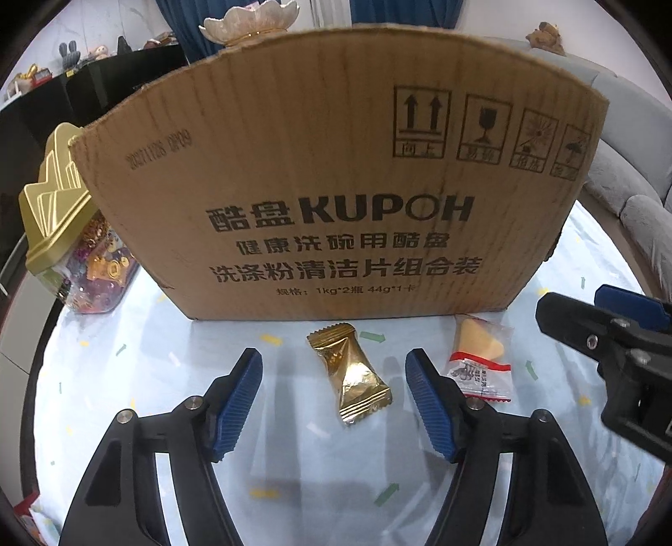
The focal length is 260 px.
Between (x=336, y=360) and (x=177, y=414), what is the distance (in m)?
0.09

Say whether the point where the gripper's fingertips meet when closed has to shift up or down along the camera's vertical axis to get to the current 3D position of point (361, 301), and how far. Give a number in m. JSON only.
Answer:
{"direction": "up", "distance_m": 0.026}

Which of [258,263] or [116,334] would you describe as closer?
[258,263]

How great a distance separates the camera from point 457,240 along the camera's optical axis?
0.10m

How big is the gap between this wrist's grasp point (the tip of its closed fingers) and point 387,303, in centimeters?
4.1

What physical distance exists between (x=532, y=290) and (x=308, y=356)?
0.18 metres

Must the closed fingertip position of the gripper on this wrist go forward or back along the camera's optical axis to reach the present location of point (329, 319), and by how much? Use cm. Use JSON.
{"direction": "forward", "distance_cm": 2.9}

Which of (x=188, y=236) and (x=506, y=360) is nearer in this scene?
(x=188, y=236)

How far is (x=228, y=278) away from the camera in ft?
0.42

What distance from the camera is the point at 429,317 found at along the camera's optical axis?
0.16 meters

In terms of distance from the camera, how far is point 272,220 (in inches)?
3.77

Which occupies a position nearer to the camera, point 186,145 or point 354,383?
point 186,145

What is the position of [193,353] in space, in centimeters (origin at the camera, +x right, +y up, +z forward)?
(-9.7, -4.7, 15.8)

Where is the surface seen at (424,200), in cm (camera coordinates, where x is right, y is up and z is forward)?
(3.3, 3.0, 8.5)

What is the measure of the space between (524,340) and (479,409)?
0.343 feet

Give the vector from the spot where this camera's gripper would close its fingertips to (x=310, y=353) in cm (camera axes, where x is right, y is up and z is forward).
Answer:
(-1.3, -0.6, 2.2)

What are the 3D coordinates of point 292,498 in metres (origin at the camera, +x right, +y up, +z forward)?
(-0.021, -0.111, 0.099)

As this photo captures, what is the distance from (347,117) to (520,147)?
0.195 ft

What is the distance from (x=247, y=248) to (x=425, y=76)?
0.312 ft

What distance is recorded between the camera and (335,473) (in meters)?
0.11

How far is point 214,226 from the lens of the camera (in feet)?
0.32

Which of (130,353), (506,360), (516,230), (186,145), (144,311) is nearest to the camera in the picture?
(186,145)

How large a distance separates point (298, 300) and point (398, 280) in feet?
0.18

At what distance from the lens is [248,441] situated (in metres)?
0.12

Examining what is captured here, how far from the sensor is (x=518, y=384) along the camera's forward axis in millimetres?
120

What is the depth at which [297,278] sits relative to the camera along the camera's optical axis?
12.6 cm

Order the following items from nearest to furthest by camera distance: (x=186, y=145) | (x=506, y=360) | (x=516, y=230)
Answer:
(x=186, y=145), (x=516, y=230), (x=506, y=360)
